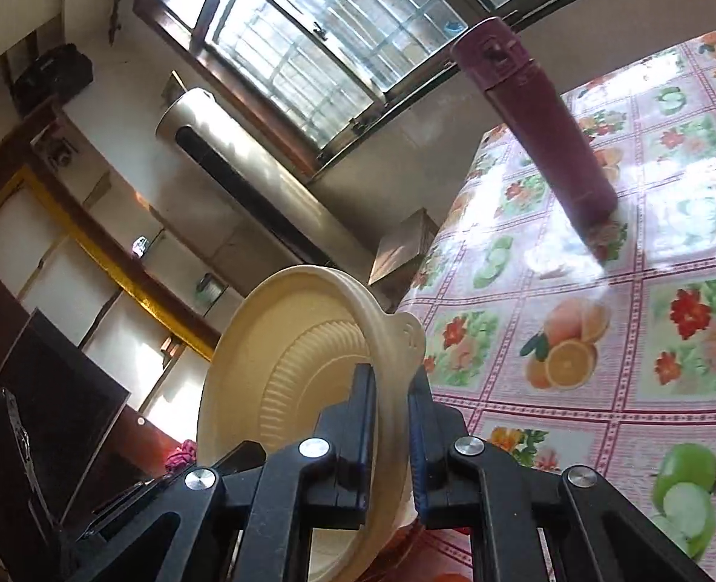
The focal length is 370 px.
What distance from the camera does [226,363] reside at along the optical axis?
0.202 m

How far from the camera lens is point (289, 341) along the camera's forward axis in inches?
8.00

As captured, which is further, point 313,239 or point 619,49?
point 313,239

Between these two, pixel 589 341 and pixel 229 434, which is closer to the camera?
pixel 229 434

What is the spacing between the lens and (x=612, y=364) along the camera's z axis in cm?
21.9

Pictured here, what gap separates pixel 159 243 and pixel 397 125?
141.0 centimetres

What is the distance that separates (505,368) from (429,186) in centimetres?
158.0

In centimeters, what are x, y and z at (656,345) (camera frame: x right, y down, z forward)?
(20.5, 4.0, 19.5)

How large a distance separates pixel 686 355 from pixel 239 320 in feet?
0.922

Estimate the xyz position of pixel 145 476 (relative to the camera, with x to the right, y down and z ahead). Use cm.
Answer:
(-121.3, 104.6, 166.3)

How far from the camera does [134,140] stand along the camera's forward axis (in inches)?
70.76

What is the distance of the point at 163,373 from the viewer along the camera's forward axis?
183.9 cm

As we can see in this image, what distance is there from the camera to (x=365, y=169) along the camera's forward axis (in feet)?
6.166

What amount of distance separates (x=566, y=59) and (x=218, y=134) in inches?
64.82

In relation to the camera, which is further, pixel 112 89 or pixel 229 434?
pixel 112 89

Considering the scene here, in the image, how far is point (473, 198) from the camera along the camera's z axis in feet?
1.806

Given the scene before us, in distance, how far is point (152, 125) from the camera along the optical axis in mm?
1860

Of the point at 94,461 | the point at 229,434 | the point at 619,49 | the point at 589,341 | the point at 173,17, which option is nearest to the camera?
the point at 229,434

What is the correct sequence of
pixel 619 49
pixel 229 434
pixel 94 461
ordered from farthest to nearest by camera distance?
pixel 94 461
pixel 619 49
pixel 229 434

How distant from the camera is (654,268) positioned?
231 millimetres

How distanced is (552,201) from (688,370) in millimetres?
290

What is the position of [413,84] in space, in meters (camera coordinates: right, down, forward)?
(0.236, -0.919, 1.469)
